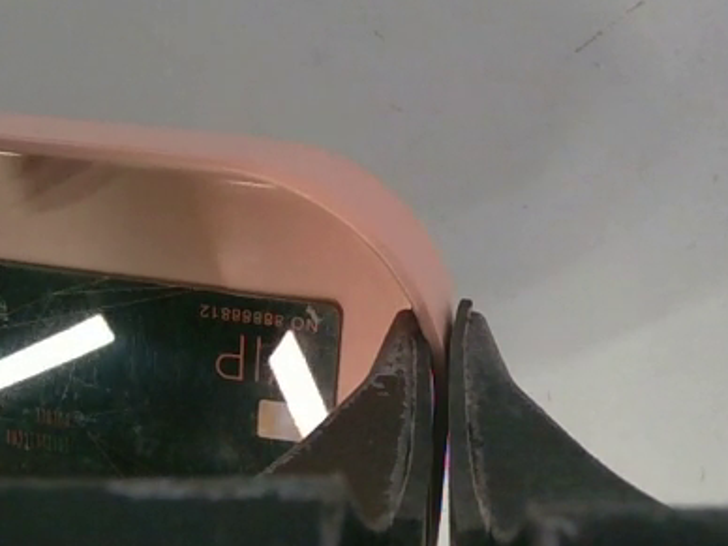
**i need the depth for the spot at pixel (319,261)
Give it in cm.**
16.3 cm

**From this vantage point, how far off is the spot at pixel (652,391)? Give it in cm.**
23.4 cm

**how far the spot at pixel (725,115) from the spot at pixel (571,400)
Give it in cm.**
9.3 cm

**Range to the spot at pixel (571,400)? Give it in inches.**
9.3 in

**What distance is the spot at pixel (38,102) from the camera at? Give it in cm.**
21.8 cm

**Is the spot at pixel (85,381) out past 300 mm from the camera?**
no

